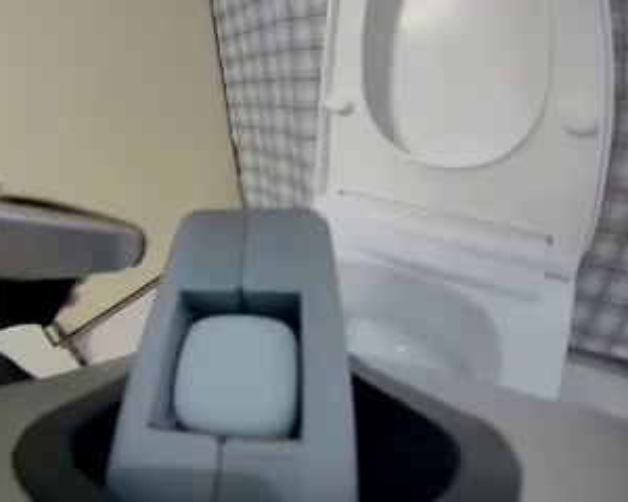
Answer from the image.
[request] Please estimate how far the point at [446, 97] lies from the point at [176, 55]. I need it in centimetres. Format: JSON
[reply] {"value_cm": 91.1}
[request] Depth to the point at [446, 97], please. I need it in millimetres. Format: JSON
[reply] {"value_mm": 381}
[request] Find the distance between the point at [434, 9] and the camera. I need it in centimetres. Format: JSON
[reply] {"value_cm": 34.4}
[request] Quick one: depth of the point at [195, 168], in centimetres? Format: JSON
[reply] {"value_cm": 107.5}
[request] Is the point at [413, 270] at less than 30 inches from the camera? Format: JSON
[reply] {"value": true}
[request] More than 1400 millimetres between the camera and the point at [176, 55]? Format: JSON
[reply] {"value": false}
